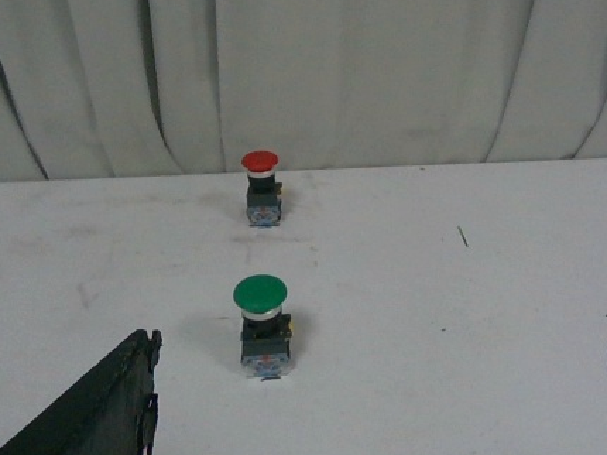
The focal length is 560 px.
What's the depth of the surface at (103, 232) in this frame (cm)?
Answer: 61.0 cm
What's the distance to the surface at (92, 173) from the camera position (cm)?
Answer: 70.8 cm
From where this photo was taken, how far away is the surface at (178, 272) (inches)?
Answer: 21.6 in
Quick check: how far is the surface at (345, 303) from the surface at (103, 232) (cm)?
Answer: 28.1 cm
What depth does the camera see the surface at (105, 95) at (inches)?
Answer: 24.8 in
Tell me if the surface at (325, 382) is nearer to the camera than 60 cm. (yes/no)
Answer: yes
